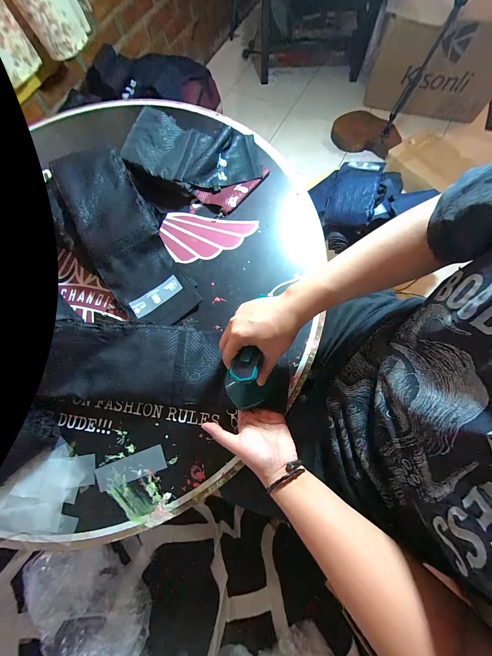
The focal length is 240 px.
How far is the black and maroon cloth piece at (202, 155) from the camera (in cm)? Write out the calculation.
Endpoints: (132, 126), (258, 185)
Actual span ≈ 30.8 cm
Span in the image = √((258 − 132)² + (185 − 126)²) = 139 px
Distance from the camera = focal length × actual span ÷ span in the image = 240 × 30.8 ÷ 139 = 53.2 cm
